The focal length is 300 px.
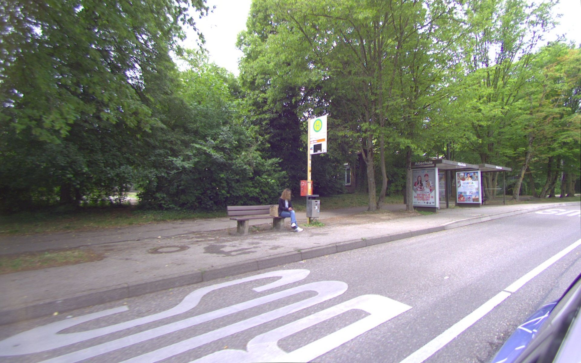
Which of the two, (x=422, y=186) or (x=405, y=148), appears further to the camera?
(x=422, y=186)

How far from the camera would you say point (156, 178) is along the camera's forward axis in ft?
42.7

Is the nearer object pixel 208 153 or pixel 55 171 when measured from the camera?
pixel 55 171

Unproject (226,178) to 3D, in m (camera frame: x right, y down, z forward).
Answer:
(-2.73, 0.03, 13.72)

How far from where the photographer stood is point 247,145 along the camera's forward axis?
53.8ft

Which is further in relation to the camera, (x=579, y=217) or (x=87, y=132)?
(x=579, y=217)

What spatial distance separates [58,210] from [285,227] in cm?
923

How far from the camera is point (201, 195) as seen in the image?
13.5 m

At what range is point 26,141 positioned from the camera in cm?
1000

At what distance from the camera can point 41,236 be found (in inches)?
332

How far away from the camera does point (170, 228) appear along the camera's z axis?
9.50m

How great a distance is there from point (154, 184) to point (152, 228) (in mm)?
3816

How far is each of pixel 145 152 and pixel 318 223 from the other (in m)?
8.23

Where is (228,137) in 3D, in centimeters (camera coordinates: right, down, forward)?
(-273, -186, 1414)

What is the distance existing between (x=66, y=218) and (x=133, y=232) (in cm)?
430

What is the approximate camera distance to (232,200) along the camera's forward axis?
47.4 ft

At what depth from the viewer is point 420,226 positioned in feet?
29.3

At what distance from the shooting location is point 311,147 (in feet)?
33.1

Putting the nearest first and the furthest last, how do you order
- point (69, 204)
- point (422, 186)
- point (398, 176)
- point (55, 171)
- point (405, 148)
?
point (55, 171)
point (69, 204)
point (405, 148)
point (422, 186)
point (398, 176)

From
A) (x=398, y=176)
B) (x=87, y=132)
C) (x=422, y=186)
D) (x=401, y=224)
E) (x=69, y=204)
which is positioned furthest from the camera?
(x=398, y=176)

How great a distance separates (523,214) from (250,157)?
12604 millimetres

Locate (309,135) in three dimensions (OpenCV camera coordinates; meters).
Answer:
(0.77, -1.38, 10.15)

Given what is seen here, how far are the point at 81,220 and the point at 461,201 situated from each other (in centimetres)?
1958
